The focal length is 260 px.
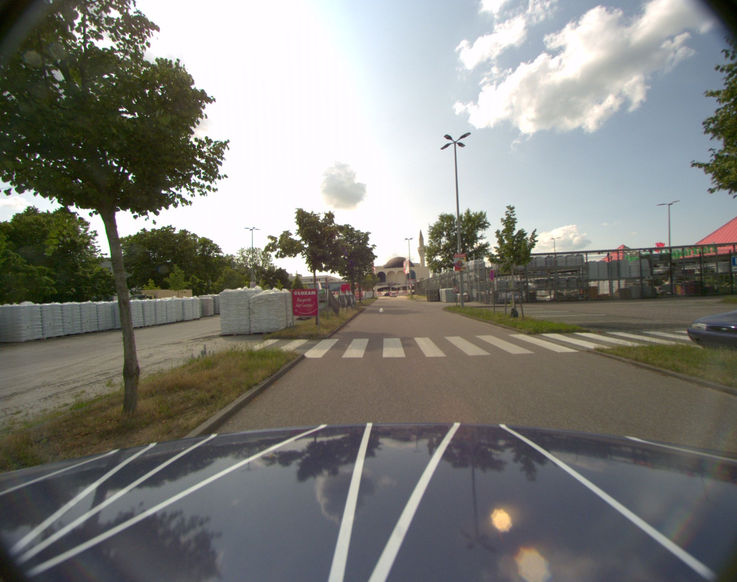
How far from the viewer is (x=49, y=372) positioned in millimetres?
7010

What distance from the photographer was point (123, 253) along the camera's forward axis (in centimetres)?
6563

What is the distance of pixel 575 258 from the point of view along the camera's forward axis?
80.5 ft

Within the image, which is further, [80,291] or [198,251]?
[198,251]

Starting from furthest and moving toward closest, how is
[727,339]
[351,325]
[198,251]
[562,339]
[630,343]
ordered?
1. [198,251]
2. [351,325]
3. [562,339]
4. [630,343]
5. [727,339]

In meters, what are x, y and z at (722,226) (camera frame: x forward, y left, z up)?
(51.49, -70.25, 13.44)

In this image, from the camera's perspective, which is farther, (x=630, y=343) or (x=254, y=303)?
(x=254, y=303)

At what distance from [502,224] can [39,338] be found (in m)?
22.8

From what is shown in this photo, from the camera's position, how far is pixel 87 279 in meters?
49.0

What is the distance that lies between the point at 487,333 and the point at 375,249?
52.5 feet

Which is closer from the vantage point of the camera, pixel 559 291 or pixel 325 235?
pixel 325 235

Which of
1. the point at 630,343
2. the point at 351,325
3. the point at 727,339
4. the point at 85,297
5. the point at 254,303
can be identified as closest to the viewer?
the point at 727,339

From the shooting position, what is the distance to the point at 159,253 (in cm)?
6858

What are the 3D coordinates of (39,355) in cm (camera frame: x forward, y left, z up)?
(973, 1242, -230)

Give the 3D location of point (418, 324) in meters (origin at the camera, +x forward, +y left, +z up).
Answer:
(12.83, -2.42, -1.51)

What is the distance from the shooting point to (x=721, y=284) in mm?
27786

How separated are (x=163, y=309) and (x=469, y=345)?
20.7 meters

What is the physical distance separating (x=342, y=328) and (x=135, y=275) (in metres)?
78.4

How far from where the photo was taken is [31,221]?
44.2m

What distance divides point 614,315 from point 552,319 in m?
3.98

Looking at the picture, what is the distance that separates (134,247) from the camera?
65144 mm

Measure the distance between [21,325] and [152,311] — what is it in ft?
18.8

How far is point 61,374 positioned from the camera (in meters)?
6.68
